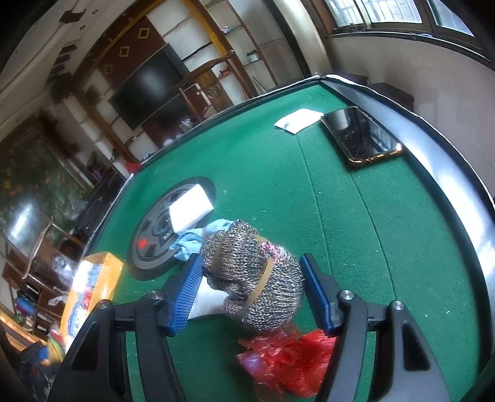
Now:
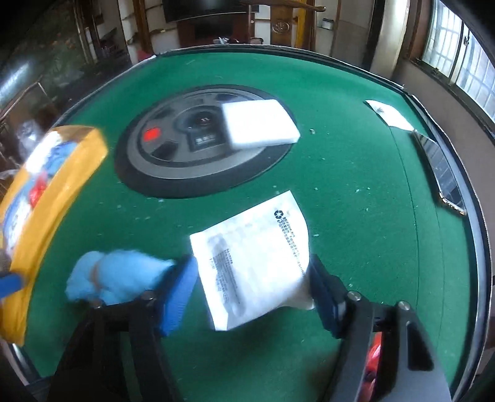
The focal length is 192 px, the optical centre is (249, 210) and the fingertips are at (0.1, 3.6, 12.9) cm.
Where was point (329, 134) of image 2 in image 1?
[239, 184]
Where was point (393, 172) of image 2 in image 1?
[294, 178]
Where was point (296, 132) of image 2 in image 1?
[210, 203]
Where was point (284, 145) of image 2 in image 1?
[206, 215]
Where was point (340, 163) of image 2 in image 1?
[244, 205]
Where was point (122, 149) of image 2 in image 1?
[130, 259]
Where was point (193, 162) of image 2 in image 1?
[164, 251]
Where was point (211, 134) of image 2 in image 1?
[169, 230]
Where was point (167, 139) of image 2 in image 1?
[150, 244]
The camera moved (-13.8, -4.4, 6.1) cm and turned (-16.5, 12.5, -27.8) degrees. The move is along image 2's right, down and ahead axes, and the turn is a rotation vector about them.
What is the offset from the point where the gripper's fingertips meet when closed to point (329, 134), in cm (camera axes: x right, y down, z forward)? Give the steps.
In image 1: (239, 184)
Lens distortion: too large to triangulate
Depth ≈ 21.3 cm
Right of the camera ≈ 10.2 cm
Down from the camera ≈ -9.6 cm
From the fingertips = (right, down, depth) − fingertips = (10.2, -9.6, 21.3) − (0.1, 3.6, 12.9) = (10.1, -13.2, 8.4) cm
Between the fingers? no
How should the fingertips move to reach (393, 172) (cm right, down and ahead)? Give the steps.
In image 1: (294, 178)
Lens distortion: too large to triangulate
Depth ≈ 18.5 cm
Right of the camera ≈ 18.0 cm
Down from the camera ≈ -4.8 cm
From the fingertips = (right, down, depth) − fingertips = (18.0, -4.8, 18.5) − (0.1, 3.6, 12.9) = (17.9, -8.4, 5.6) cm
Between the fingers? no
